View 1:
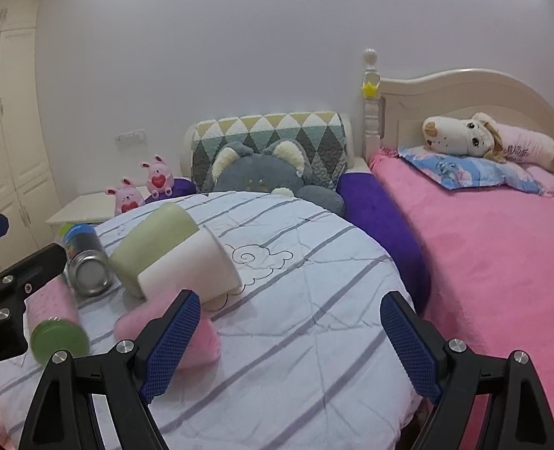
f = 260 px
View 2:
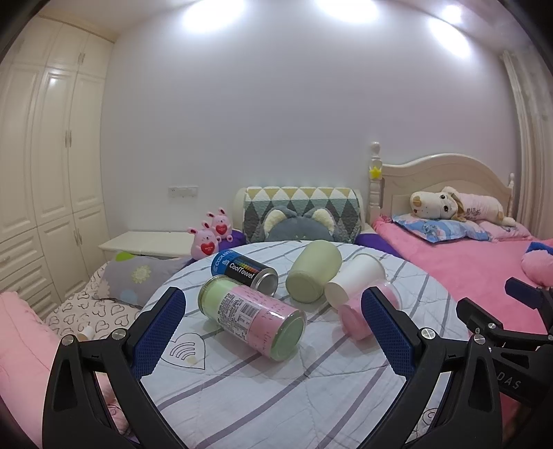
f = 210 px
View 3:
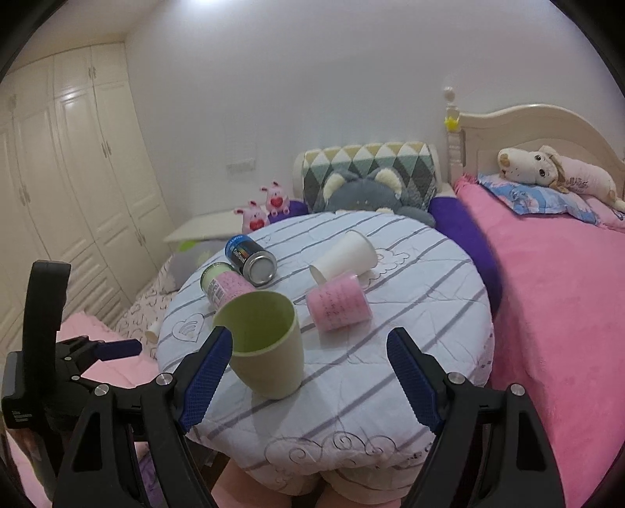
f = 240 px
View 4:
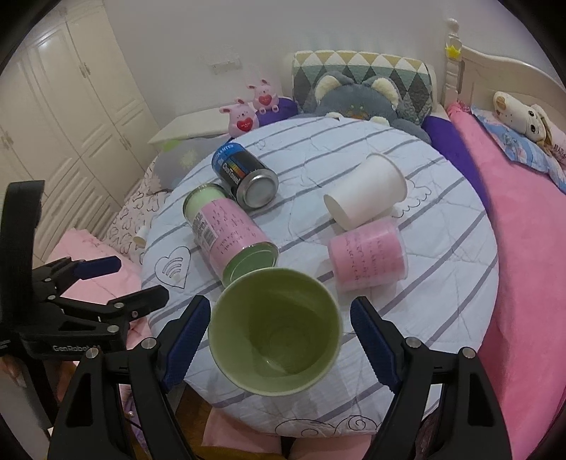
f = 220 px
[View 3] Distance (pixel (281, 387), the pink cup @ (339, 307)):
11.2 centimeters
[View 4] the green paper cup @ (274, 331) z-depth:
14.1 centimeters
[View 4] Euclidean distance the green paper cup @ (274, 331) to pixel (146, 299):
9.4 centimeters
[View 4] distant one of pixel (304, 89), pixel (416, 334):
Pixel (304, 89)
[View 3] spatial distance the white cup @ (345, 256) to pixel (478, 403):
29.0 centimeters
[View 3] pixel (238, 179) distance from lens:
153.2 centimeters
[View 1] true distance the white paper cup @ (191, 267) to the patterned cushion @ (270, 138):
88.7 centimeters
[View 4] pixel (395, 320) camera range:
18.6 centimeters
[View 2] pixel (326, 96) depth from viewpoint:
113.3 centimeters
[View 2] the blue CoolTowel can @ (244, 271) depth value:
32.2 centimeters
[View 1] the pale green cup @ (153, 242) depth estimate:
25.8 centimeters
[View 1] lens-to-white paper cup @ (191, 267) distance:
22.2 centimeters
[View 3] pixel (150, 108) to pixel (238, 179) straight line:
109.7 centimeters
